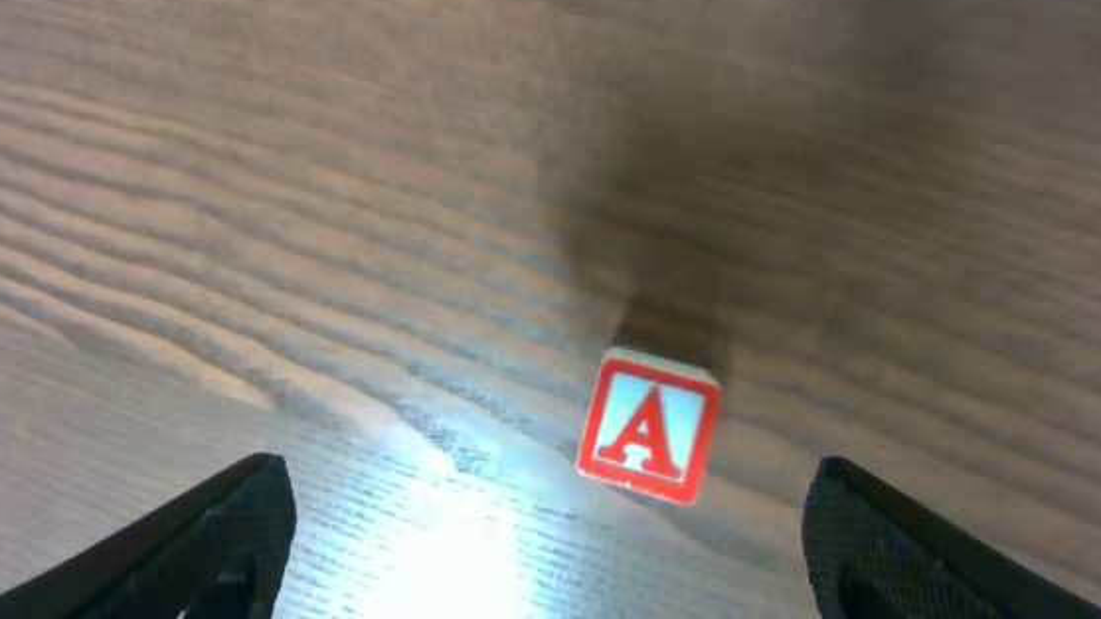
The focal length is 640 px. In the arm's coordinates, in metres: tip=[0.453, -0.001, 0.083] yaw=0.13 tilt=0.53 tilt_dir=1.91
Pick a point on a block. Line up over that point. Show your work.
Block: at (651, 430)
Where the gripper would land: (578, 399)
Offset right in the picture ≈ 0.020 m
Offset up in the picture ≈ -0.002 m
Picture right, in the arm's axes = (cos(yaw), sin(yaw)) = (cos(0.13), sin(0.13)) = (0.992, 0.130)
Picture up, in the arm's axes = (-sin(yaw), cos(yaw)) = (-0.130, 0.992)
Move = offset right × picture right + offset up × picture up = 0.020 × (0.992, 0.130) + (-0.002) × (-0.130, 0.992) = (0.020, 0.001) m
Goal = tip + move = (0.453, -0.001) + (0.020, 0.001) = (0.473, 0.000) m
Length of the move = √(0.020² + 0.001²) = 0.02002 m
Lined up before the move (within 0.02 m)? 0.02002 ≥ 0.02, so no
